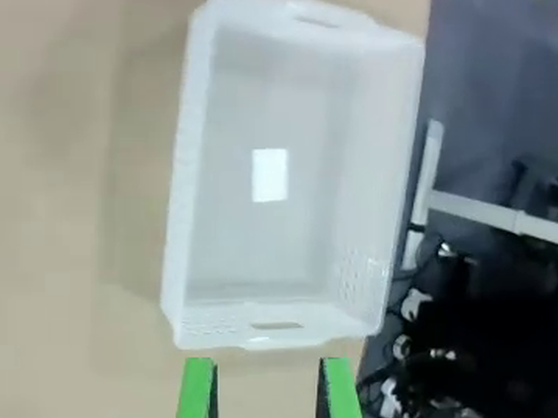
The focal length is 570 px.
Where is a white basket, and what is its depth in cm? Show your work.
Position in the image: (297, 114)
Opposite edges: (264, 348), (312, 1)
Apparent span = sqrt((312 - 264)**2 + (348 - 1)**2) = 350 px
Physical span ~ 29.7 cm
Depth = focal length * physical span / apparent span = 570 * 29.7 / 350 = 48.4 cm
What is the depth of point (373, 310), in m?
0.537
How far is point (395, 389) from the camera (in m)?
1.921
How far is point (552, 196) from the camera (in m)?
2.080
